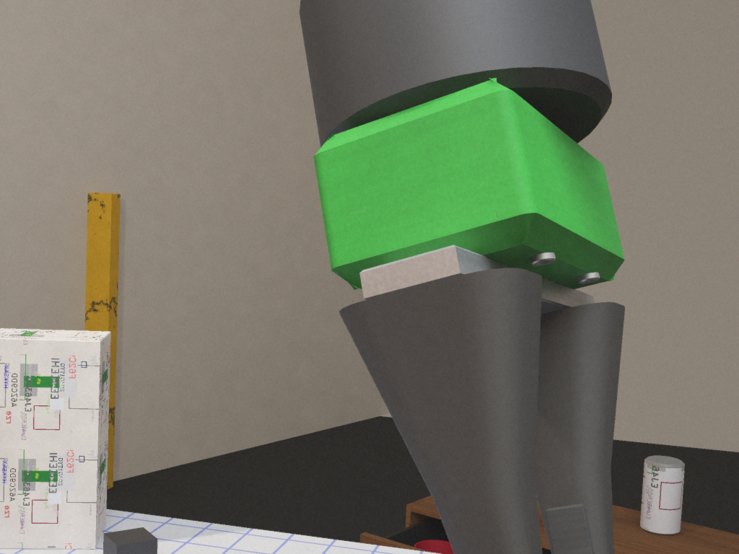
closer to viewer the point at (117, 504) vs the point at (5, 427) ... The point at (5, 427)
the point at (118, 513) camera distance ... 37.2 in
the point at (201, 318) depth (from camera) ... 167.7 in
the point at (118, 513) to the point at (5, 427) straight line ... 6.5 in
the point at (680, 524) depth ... 67.7 in
nearer item, the point at (325, 115) vs the point at (27, 467) ... The point at (325, 115)
3D dist the point at (680, 524) to the point at (117, 504) ... 97.5 in
